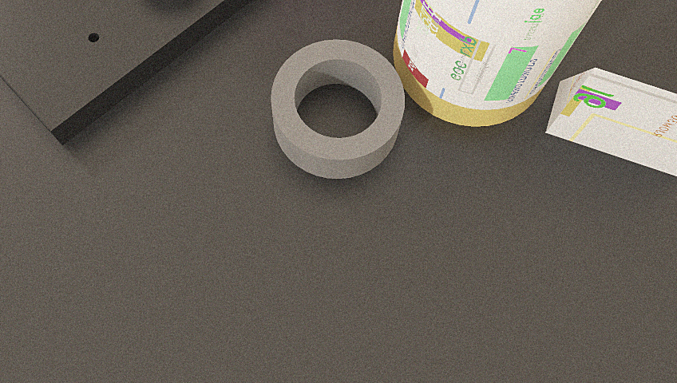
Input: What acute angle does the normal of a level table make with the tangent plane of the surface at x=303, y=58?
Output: 90°
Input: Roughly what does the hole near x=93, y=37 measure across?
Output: 0.4 centimetres
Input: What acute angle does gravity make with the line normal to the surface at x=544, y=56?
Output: 90°
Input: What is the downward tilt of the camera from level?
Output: 70°
